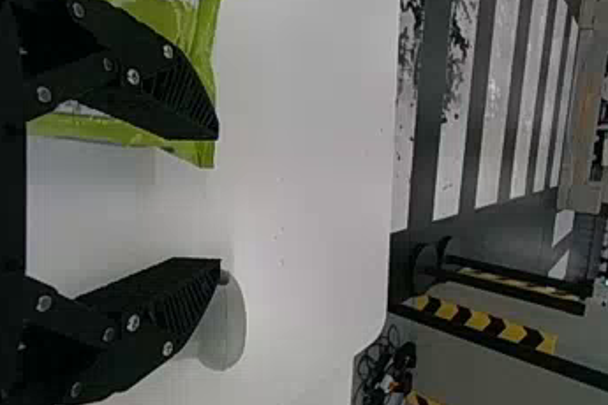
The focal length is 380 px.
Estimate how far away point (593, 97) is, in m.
5.945
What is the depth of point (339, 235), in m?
0.482
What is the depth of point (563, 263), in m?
7.069
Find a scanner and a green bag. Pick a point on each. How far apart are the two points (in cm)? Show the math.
Scanner: at (222, 326), depth ≈ 26.9 cm
Green bag: at (208, 44), depth ≈ 25.5 cm
Gap across the image ≈ 19.3 cm
Depth gap = 26.9 - 25.5 = 1.4 cm
Distance = √(gap across the image² + depth gap²) = √(19.3² + 1.4²) = 19.4 cm
